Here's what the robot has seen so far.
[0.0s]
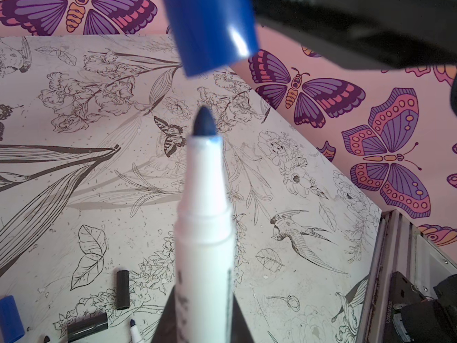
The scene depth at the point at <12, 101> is 30 centimetres.
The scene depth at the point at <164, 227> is 31 centimetres.
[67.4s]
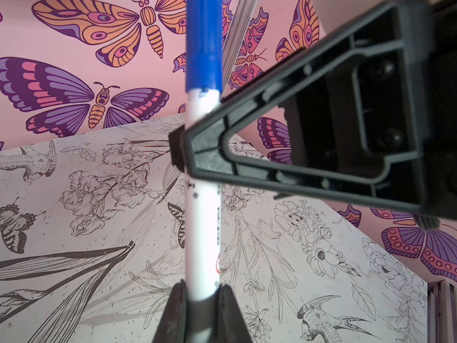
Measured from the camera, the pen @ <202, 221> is 8 centimetres away.
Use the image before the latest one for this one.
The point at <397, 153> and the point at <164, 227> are 58 centimetres apart.
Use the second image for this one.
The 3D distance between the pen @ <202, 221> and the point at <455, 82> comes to 9 centimetres.
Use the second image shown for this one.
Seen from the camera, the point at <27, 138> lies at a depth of 41 centimetres.
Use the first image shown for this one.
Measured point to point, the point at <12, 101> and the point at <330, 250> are 56 centimetres apart.
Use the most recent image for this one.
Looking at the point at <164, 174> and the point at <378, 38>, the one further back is the point at <164, 174>.
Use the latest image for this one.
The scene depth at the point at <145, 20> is 46 centimetres.
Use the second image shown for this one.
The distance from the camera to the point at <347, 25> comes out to 8 centimetres.
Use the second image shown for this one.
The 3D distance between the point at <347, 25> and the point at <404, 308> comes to 58 centimetres.
